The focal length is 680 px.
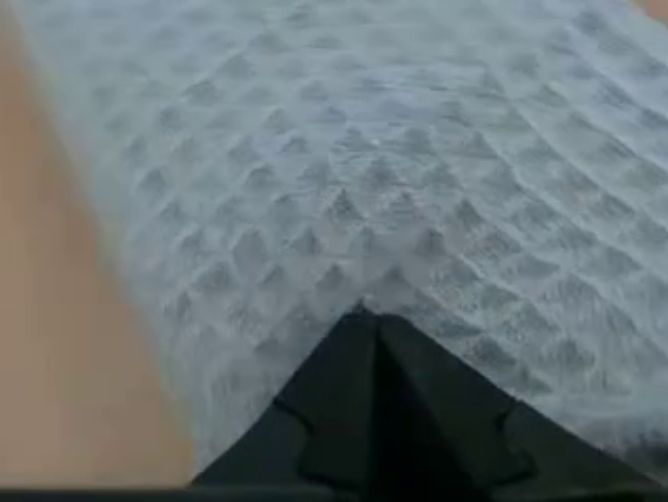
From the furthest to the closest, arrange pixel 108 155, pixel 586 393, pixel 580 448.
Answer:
1. pixel 108 155
2. pixel 586 393
3. pixel 580 448

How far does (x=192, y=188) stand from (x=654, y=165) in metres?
0.08

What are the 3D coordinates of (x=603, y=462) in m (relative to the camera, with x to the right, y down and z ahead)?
(0.024, 0.019, 0.064)

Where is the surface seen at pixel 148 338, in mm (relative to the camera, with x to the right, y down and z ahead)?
(-33, 16, 122)

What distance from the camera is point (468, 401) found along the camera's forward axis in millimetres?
76

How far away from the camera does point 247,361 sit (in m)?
0.12

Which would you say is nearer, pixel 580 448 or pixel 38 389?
pixel 580 448

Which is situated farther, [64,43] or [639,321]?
[64,43]

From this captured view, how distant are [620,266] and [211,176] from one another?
0.238 ft

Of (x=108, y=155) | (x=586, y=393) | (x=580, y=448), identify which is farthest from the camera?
(x=108, y=155)

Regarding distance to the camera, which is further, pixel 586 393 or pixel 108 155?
pixel 108 155

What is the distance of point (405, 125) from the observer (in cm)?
12.4

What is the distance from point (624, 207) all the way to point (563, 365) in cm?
2.9

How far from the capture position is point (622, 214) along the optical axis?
0.12 m

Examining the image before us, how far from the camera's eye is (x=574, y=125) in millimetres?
122

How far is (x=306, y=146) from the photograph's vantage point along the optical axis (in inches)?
4.90

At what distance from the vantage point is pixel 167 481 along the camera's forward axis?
11.4 centimetres

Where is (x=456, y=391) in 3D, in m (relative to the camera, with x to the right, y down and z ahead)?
(0.014, 0.016, 0.079)

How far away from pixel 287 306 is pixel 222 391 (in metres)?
0.02

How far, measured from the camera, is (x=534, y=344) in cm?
11.2

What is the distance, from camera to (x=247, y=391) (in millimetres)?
115

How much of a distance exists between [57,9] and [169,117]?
39 millimetres

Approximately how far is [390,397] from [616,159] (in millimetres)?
62
